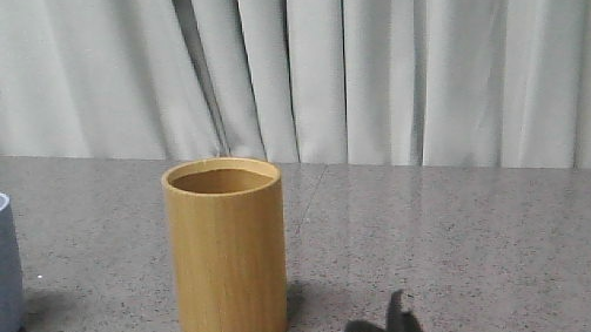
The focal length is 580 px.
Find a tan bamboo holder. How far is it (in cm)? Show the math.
Location: (223, 201)
Edge pixels: (174, 265), (283, 251)
Size in pixels = sqrt((283 - 174)^2 + (265 - 251)^2) = 110 px
True size ≈ 7.7 cm
Depth = focal length * true size / size in pixels = 580 * 7.7 / 110 = 40.6 cm
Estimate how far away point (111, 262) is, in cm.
56.6
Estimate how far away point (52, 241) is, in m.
0.610
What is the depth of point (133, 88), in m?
0.824
